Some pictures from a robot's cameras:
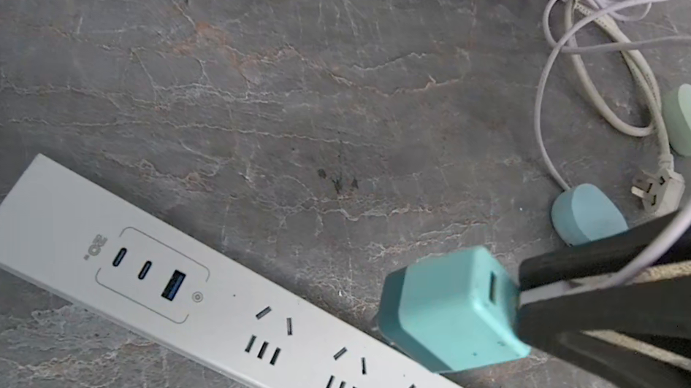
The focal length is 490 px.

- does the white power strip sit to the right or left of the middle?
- left
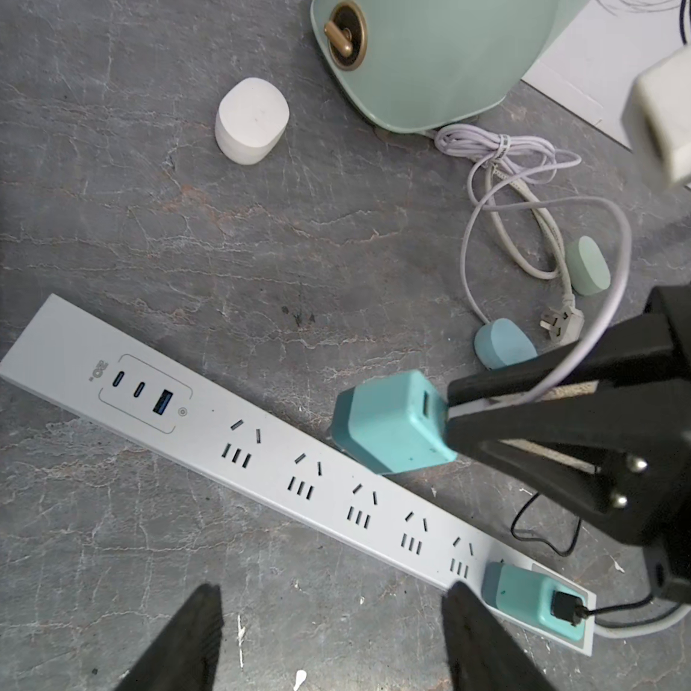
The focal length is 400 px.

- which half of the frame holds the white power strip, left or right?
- left
